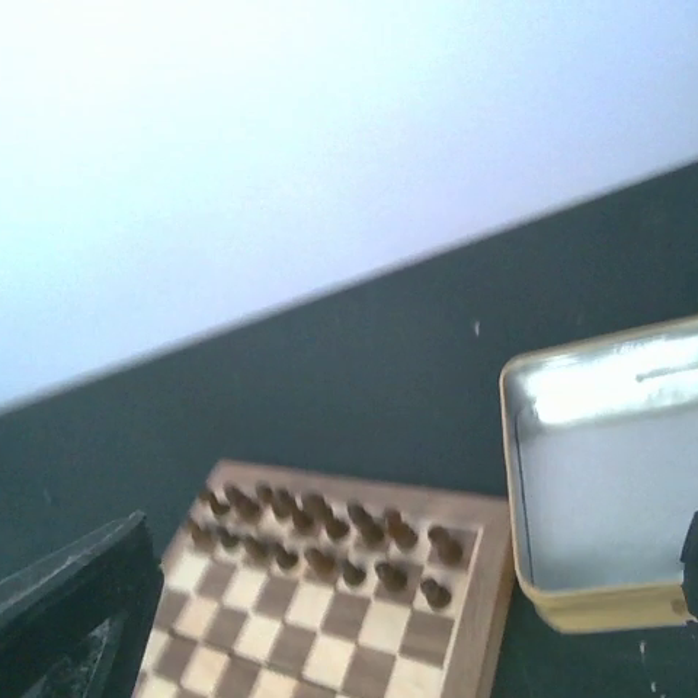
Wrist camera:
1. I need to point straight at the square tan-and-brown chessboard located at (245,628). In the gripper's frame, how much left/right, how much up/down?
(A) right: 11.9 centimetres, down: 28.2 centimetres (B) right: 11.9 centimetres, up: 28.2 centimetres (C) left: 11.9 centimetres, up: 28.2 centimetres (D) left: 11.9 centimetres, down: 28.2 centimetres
(D) left: 11.9 centimetres, down: 28.2 centimetres
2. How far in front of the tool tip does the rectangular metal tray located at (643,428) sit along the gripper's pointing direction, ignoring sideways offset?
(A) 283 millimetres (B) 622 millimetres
(A) 283 millimetres
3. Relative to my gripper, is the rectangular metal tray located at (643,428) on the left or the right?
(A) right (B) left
(A) right
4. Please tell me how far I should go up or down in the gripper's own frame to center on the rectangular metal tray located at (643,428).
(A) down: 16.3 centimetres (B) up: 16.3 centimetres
(A) down: 16.3 centimetres
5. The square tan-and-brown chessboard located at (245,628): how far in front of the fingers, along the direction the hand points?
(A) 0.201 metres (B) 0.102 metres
(A) 0.201 metres
